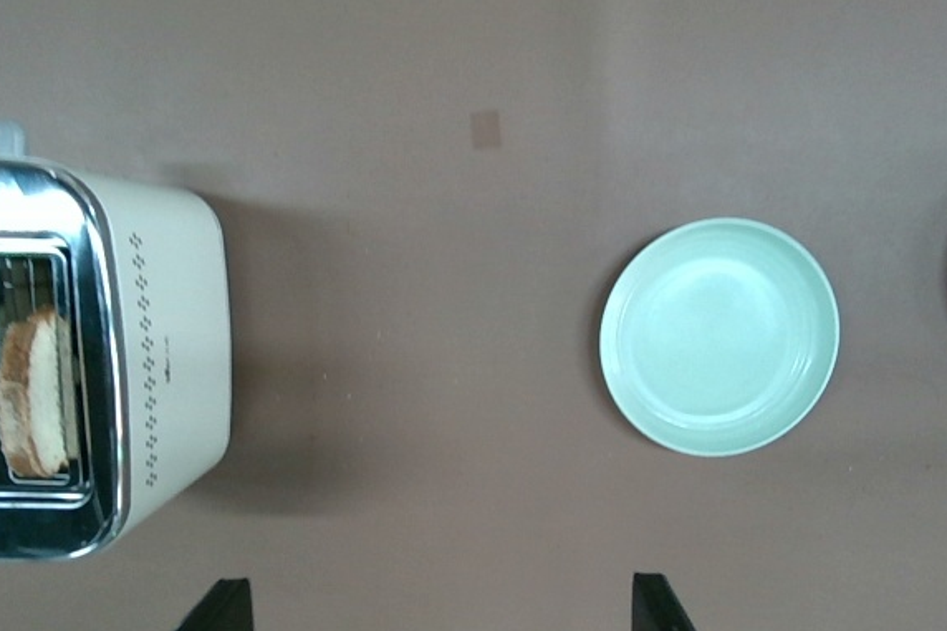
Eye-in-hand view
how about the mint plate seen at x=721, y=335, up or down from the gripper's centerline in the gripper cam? Up.
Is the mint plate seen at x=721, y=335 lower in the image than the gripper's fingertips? No.
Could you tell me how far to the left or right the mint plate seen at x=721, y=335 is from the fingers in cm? 21.0 centimetres right.
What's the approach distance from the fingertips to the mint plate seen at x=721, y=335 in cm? About 38.8 centimetres.
